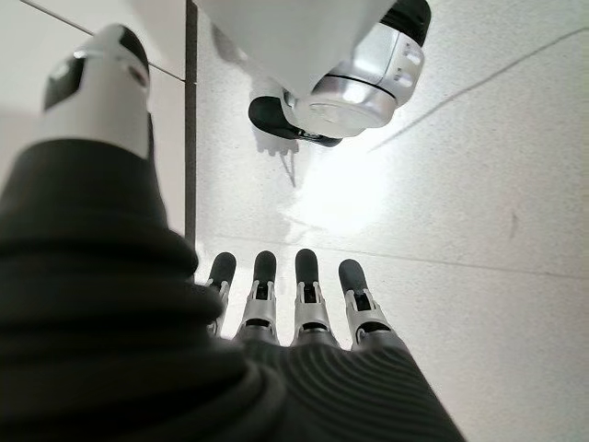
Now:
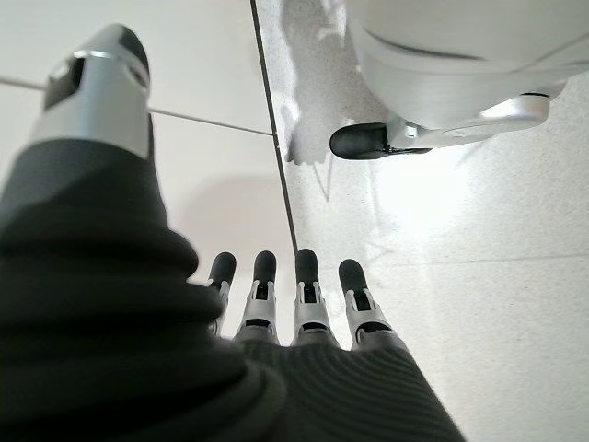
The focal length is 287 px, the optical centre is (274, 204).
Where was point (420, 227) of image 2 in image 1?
[312, 213]
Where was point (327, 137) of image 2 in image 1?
[246, 103]
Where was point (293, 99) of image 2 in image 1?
[219, 52]
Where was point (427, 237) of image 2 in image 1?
[316, 222]
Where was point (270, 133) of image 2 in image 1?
[182, 79]
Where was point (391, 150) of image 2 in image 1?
[301, 133]
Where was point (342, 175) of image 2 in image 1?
[254, 146]
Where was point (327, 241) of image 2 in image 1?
[226, 209]
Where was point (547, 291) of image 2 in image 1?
[398, 286]
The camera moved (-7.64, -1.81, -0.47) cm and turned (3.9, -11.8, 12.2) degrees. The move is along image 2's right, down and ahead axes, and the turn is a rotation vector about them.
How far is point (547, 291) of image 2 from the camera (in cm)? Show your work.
Match in image 1: (398, 286)
Lens distortion: too large to triangulate
Depth by eye: about 52.1 cm
